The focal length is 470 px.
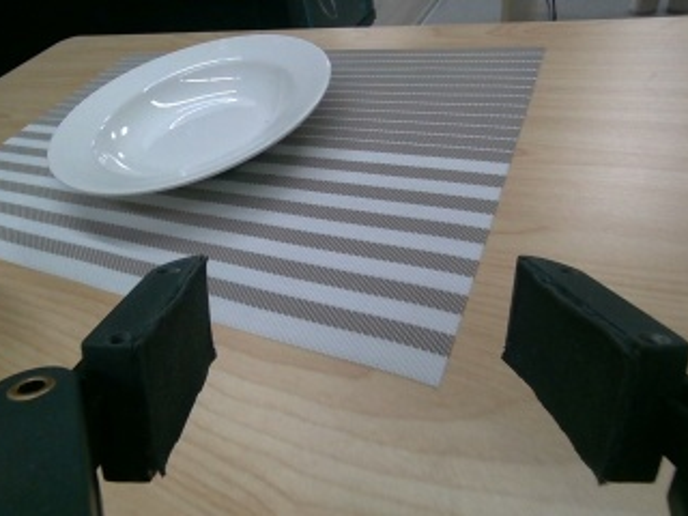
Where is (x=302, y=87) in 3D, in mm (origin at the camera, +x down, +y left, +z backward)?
(-120, 30, -327)

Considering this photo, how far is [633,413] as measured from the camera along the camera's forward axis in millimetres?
69

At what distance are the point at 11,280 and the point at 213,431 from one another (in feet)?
0.63

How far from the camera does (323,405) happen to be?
0.642 ft

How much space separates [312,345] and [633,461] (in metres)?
0.16

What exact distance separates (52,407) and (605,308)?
0.269 feet

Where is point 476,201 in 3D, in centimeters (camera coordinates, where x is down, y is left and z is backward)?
(-3.1, -7.3, -26.2)

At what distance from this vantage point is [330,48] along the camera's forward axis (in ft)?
1.45

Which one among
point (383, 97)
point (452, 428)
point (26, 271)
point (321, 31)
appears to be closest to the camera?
point (452, 428)

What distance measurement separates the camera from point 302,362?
21.1 centimetres

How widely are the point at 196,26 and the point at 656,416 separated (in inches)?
64.33

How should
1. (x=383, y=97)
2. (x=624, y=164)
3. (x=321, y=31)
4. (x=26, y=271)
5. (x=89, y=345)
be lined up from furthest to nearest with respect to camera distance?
1. (x=321, y=31)
2. (x=383, y=97)
3. (x=26, y=271)
4. (x=624, y=164)
5. (x=89, y=345)

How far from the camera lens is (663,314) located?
19.7 cm

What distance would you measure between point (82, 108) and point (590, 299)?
39.6 centimetres

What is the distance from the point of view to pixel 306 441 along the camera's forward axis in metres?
0.19

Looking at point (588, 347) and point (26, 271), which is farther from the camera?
point (26, 271)

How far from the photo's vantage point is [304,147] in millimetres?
330

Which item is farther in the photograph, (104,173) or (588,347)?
(104,173)

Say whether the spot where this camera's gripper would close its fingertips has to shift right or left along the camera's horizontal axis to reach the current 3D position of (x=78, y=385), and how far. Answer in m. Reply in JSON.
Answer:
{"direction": "left", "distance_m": 0.040}

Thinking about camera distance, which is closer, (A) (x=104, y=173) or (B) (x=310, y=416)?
(B) (x=310, y=416)

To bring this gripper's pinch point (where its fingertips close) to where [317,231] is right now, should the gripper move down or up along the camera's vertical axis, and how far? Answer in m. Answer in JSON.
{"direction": "up", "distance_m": 0.022}

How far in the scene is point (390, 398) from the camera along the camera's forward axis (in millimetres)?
193

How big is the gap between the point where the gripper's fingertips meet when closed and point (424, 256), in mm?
134

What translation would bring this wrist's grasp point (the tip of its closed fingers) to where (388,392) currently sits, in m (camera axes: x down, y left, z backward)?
(0.049, -0.015, -0.082)

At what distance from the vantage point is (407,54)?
0.40 meters

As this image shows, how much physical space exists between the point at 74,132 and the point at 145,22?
131.5 cm

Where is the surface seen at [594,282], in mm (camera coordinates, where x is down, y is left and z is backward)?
(4, -45, -86)
